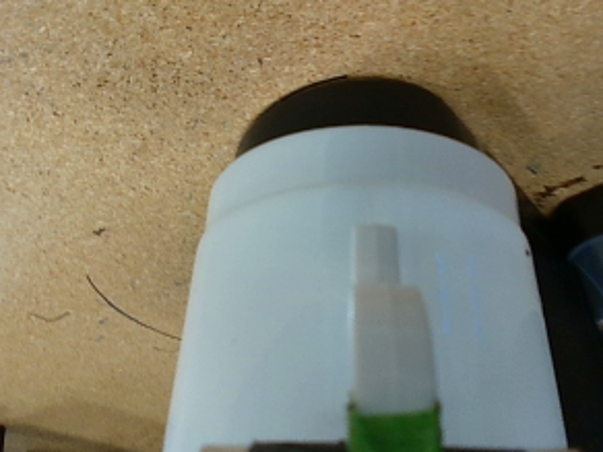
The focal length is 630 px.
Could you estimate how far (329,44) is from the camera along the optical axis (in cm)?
26.4

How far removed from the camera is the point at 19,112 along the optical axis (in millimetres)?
286

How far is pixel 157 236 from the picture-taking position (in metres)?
0.375

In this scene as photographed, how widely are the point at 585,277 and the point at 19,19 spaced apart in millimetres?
314

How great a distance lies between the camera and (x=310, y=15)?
0.826 feet

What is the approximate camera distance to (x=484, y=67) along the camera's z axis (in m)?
0.280

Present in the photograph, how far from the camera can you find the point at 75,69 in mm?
267

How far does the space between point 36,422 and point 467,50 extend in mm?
562

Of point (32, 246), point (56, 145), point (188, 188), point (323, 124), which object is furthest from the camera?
point (32, 246)

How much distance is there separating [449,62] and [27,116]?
7.44 inches

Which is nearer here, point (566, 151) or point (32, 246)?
point (566, 151)

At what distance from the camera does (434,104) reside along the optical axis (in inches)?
11.15

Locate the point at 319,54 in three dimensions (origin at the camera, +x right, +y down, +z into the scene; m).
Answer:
(0.007, -0.073, 0.269)

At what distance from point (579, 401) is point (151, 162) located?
0.227 m

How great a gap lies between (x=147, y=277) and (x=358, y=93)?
0.209 m

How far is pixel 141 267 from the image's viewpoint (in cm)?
40.3

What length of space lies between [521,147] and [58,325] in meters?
0.338

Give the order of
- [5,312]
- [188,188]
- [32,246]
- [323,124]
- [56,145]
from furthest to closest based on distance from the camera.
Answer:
[5,312] > [32,246] > [188,188] > [56,145] > [323,124]

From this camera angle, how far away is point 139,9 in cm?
24.5

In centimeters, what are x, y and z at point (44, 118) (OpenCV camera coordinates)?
(-11.6, -4.8, 29.0)

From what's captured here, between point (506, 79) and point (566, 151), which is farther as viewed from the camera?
point (566, 151)

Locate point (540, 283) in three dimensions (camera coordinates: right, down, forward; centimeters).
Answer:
(11.5, 2.8, 30.3)

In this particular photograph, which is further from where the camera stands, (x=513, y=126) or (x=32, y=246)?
(x=32, y=246)
